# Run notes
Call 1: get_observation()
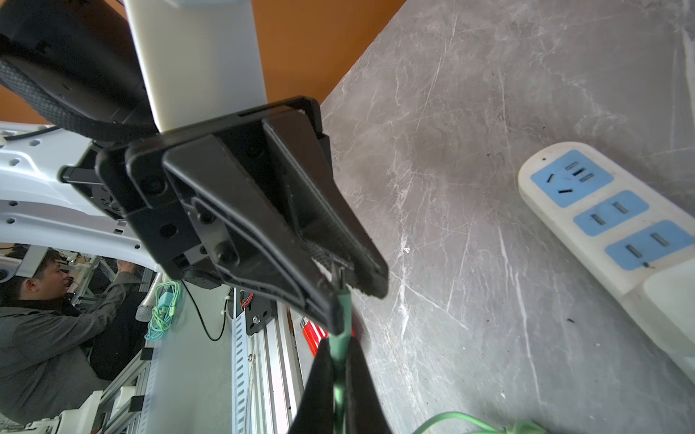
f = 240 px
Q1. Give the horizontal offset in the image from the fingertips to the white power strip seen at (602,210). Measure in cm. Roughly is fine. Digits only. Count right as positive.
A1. +17

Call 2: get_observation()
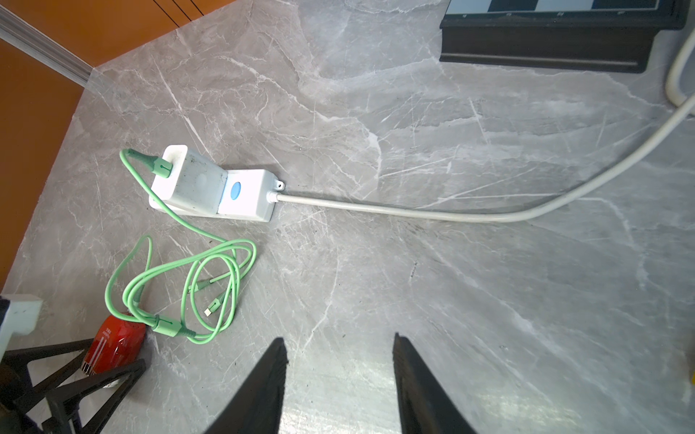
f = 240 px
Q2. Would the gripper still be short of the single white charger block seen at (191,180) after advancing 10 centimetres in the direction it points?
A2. Yes.

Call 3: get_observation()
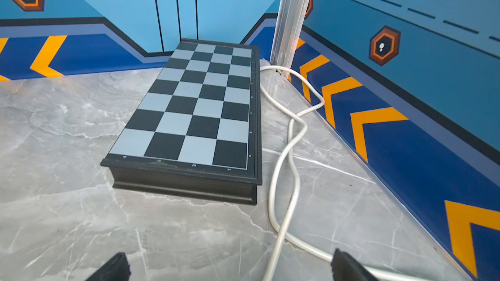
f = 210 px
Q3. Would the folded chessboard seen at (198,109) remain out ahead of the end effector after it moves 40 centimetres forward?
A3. No.

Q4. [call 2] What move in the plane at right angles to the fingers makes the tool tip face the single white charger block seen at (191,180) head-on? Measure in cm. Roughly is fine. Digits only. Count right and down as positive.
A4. [-15, +0]

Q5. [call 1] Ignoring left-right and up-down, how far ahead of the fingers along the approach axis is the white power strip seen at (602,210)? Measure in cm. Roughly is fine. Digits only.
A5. 8

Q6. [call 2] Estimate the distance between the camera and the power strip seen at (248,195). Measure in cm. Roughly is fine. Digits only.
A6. 27

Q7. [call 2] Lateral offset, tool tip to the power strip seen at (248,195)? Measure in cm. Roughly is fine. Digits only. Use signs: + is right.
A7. -10

